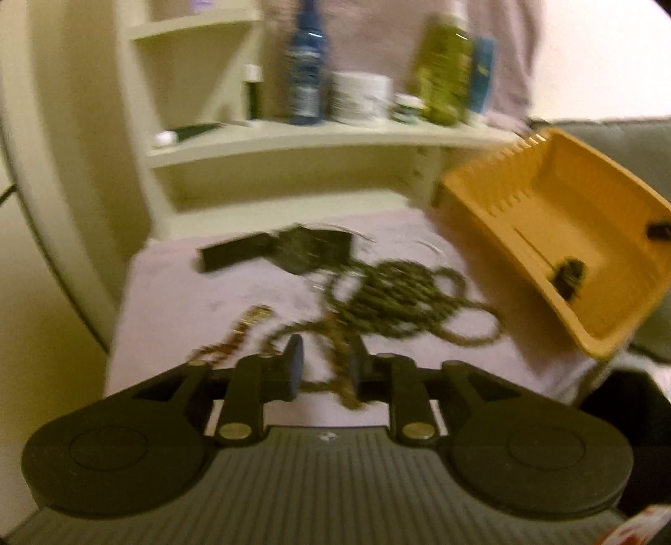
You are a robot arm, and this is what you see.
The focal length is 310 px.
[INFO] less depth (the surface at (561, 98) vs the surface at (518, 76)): surface at (518, 76)
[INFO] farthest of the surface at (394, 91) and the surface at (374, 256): surface at (394, 91)
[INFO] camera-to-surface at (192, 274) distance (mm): 265
